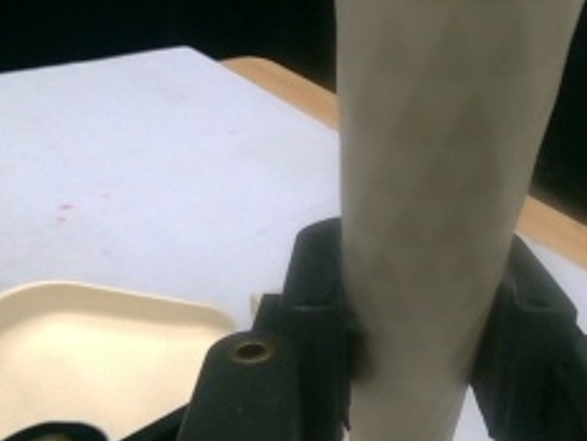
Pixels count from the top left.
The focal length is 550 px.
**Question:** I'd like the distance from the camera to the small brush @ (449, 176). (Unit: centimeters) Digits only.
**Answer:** 6.3

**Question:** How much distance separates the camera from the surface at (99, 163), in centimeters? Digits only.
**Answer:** 38.3

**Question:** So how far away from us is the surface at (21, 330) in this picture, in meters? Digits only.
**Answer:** 0.257

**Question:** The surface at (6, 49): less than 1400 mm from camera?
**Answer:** yes

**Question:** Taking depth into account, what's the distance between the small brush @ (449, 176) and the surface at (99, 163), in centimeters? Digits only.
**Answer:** 35.2

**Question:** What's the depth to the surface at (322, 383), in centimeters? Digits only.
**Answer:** 7.9

